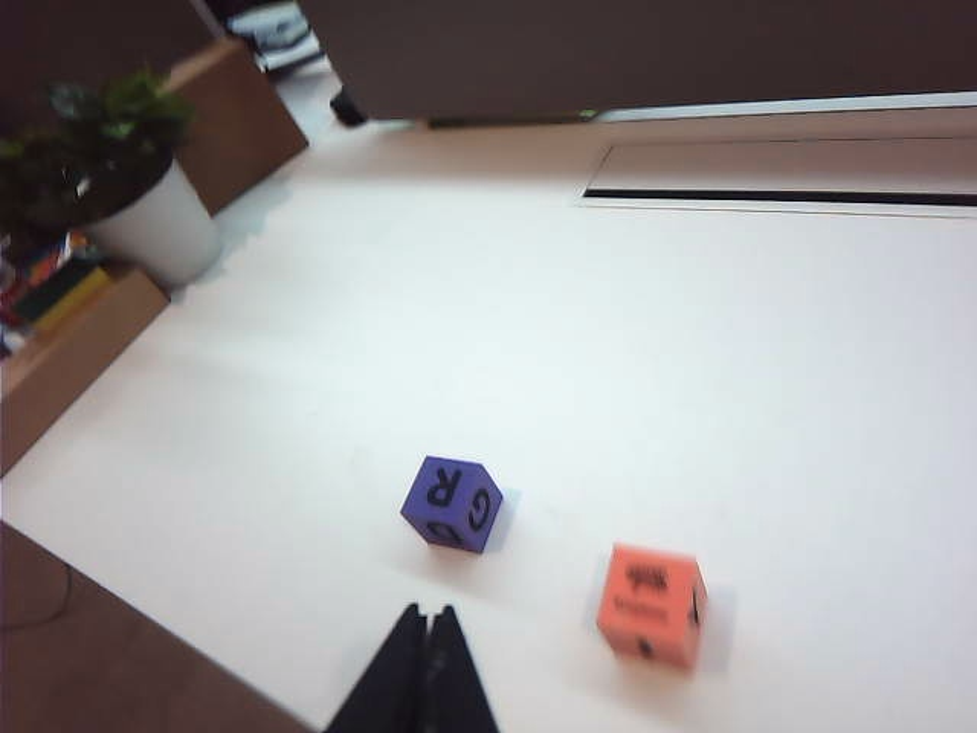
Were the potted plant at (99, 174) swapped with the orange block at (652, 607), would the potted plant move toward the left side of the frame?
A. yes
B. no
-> B
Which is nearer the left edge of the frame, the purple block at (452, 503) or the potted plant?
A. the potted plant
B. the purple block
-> A
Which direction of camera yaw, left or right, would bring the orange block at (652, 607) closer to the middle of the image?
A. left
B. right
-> B
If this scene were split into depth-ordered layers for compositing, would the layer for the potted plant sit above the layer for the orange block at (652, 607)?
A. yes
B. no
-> B
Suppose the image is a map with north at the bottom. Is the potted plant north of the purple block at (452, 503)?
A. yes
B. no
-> B
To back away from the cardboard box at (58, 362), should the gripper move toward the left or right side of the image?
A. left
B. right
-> B
